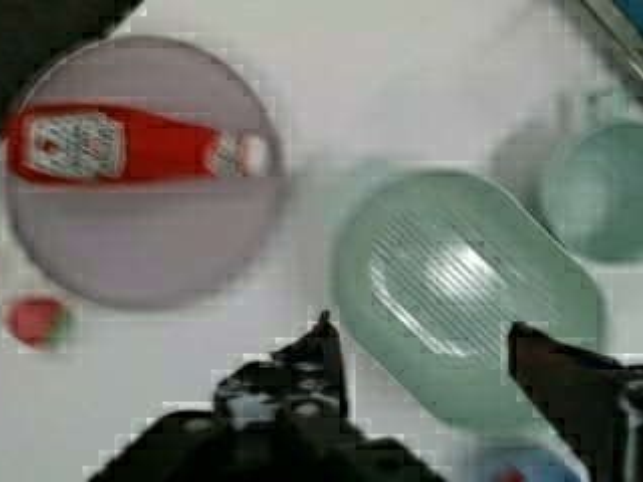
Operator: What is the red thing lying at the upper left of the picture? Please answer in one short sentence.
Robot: It is a red bottle with a white cap, which looks like ketchup.
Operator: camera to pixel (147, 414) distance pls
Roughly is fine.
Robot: 56 cm
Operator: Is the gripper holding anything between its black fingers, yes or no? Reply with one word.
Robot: No
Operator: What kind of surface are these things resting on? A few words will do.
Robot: A plain white surface
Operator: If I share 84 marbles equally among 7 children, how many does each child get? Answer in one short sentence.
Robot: Each child gets 12 marbles.
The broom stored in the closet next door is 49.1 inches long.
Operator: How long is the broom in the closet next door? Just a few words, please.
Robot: 49.1 inches
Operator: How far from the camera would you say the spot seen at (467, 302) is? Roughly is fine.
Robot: 54 cm
